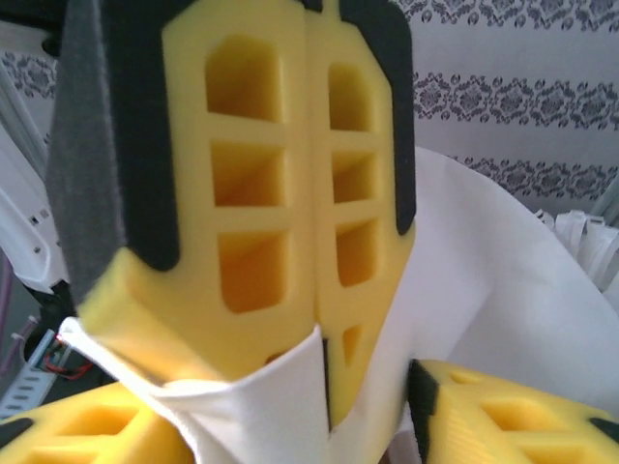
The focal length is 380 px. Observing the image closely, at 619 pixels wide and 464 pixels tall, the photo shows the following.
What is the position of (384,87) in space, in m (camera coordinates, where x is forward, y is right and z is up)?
(0.066, 0.013, 0.026)

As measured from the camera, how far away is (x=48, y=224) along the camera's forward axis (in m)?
0.339

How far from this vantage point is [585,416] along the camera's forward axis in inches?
2.50

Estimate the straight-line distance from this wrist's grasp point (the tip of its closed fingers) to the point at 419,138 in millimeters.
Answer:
578

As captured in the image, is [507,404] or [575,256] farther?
[575,256]

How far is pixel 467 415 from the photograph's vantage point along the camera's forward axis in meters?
0.066

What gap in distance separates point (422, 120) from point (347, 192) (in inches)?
22.53

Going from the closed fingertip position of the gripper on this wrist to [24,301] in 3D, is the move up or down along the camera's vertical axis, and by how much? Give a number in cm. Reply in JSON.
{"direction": "down", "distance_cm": 5.6}

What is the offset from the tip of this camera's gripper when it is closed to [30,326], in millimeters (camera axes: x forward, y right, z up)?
(402, -368, -83)

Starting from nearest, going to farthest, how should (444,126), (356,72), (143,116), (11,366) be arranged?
1. (143,116)
2. (356,72)
3. (11,366)
4. (444,126)

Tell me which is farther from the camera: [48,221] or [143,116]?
[48,221]

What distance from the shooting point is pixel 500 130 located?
0.591 meters

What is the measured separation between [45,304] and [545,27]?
669mm

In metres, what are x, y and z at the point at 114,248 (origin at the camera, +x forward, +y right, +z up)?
(0.039, -0.020, -0.001)

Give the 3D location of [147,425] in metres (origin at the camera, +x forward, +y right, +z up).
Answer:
(0.064, -0.028, -0.032)

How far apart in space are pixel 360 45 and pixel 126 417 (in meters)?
0.076

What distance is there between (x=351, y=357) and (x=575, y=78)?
642 millimetres

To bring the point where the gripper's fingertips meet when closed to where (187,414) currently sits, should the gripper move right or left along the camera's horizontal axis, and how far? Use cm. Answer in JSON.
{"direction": "left", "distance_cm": 1.8}

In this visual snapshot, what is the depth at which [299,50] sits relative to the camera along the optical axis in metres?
0.053

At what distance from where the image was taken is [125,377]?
0.175ft

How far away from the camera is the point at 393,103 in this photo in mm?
67

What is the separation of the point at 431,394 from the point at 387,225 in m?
0.041

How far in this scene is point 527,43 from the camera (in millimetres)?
502

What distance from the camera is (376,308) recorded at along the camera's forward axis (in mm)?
66

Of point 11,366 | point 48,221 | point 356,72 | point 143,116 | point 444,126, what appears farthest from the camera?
point 444,126

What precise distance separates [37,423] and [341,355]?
0.052 m
